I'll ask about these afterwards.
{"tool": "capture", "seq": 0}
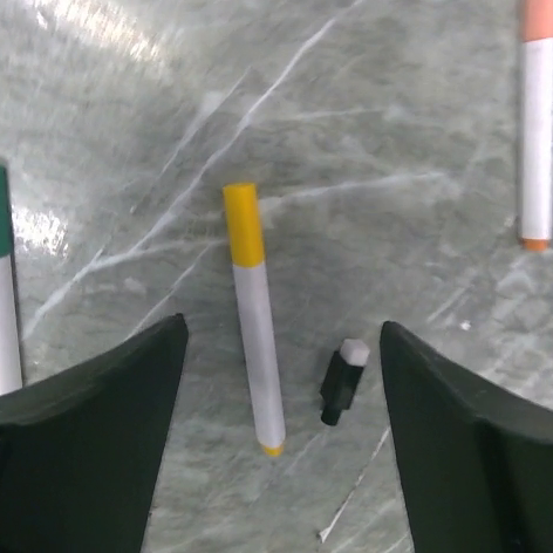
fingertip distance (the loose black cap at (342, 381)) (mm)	67
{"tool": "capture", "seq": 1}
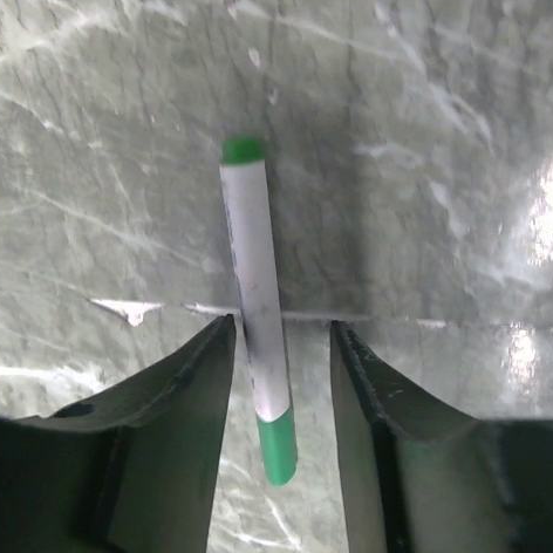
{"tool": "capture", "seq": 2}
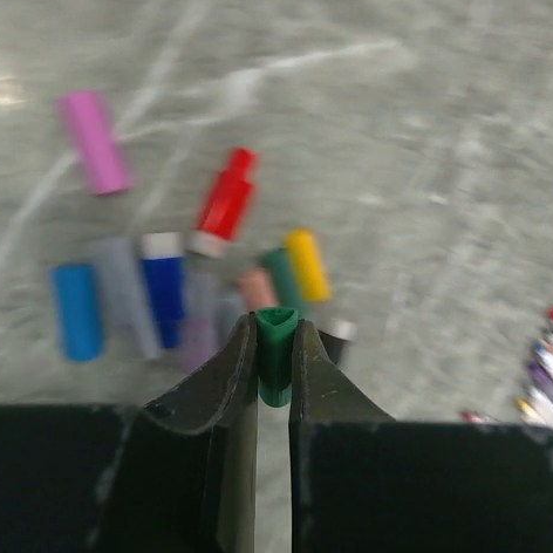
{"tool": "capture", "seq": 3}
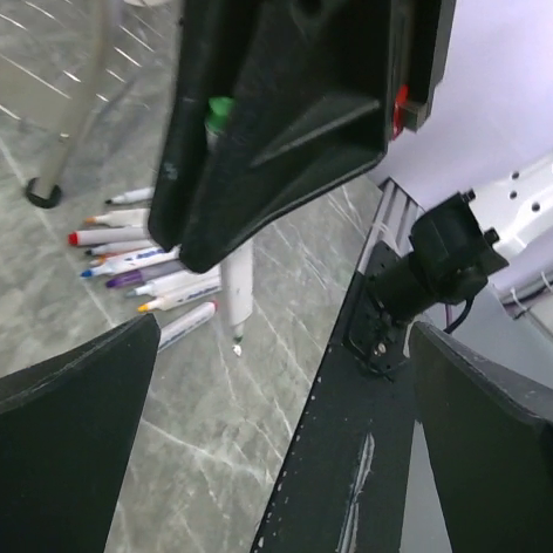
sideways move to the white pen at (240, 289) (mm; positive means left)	18
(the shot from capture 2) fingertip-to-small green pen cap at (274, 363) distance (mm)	18
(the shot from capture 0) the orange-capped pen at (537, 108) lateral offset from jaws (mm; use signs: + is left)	-106
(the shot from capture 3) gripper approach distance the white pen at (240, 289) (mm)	30
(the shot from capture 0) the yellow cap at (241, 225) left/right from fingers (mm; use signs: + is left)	16
